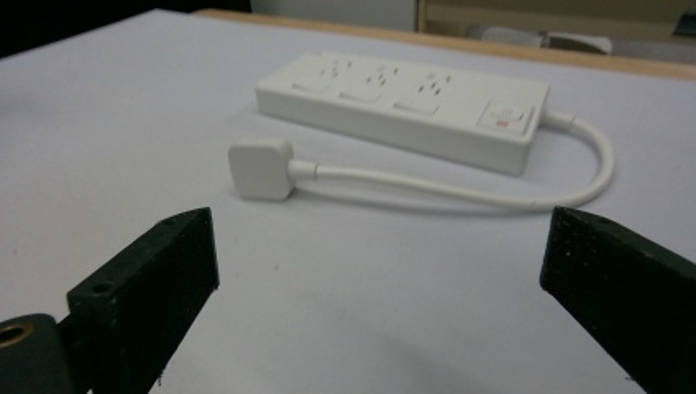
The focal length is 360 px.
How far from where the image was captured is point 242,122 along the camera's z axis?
0.983ft

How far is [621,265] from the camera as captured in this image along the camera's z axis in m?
0.07

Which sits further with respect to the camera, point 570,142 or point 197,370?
point 570,142

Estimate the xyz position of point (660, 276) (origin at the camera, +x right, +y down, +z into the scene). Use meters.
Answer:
(0.060, 0.015, 0.067)

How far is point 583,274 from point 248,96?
1.031ft

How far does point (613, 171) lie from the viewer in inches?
8.54

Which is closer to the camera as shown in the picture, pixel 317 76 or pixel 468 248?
pixel 468 248

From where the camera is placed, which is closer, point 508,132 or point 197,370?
point 197,370

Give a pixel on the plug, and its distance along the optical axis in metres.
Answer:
[261, 169], 0.211 metres

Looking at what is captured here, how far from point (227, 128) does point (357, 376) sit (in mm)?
224

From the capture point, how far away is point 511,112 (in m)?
0.23

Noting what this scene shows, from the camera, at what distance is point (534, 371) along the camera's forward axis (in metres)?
0.14

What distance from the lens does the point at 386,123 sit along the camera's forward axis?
24.7cm

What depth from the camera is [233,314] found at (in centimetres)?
16.4

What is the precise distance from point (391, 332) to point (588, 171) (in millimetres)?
164

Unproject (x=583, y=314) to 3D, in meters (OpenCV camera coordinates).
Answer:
(0.057, 0.028, 0.085)

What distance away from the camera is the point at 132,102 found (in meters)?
0.35

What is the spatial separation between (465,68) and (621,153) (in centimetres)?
16.3
